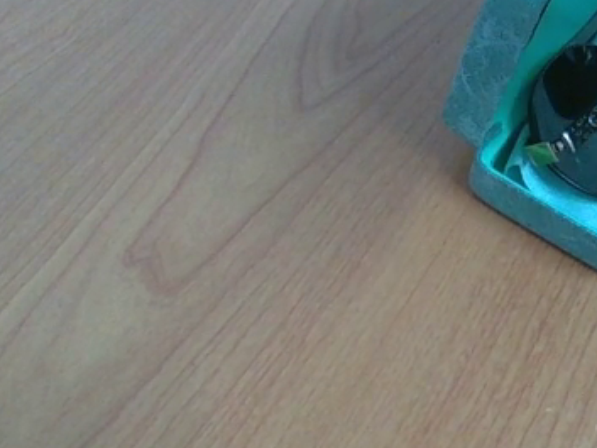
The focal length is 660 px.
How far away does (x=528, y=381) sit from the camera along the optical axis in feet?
0.633

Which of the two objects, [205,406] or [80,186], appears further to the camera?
[80,186]

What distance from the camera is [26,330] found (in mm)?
201

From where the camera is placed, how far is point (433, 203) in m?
0.231

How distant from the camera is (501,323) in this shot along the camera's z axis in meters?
0.205

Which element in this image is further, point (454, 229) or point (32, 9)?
point (32, 9)

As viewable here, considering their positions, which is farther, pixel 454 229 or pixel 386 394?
pixel 454 229

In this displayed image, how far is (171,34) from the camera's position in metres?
0.279

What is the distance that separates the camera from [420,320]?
0.671ft

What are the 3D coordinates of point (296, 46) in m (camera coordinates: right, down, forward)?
(0.000, -0.071, 0.277)

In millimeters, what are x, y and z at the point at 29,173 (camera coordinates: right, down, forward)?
(-92, -17, 236)

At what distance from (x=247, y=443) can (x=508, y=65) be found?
12.9 cm

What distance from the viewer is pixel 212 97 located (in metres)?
0.259

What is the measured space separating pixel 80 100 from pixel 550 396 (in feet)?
0.642

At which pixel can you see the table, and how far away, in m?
[110, 183], 0.234 m

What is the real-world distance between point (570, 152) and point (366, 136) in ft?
0.242

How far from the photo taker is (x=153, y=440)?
182 millimetres
